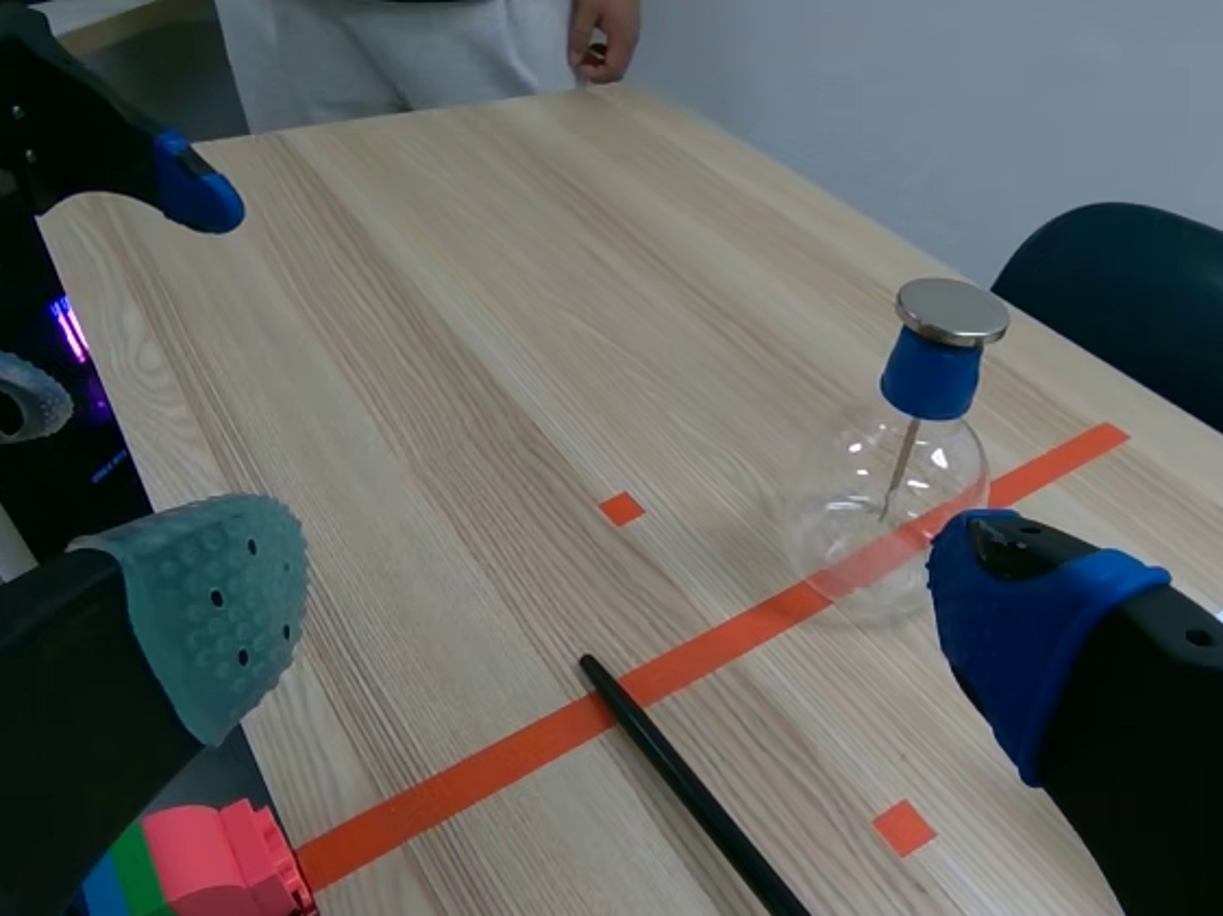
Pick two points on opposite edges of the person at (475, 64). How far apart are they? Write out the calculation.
Physical span: about 43.8 cm
Edges: (231, 64), (629, 64)
Apparent span = 629 - 231 = 398 px
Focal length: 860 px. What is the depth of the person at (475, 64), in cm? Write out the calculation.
Distance from the camera = focal length * physical span / apparent span = 860 * 43.8 / 398 = 94.6 cm
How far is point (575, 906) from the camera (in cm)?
31.7
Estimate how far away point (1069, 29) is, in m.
0.750
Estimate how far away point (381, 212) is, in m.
0.675
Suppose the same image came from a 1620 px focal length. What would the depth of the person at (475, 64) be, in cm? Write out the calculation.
Distance from the camera = focal length * physical span / apparent span = 1620 * 43.8 / 398 = 178.3 cm
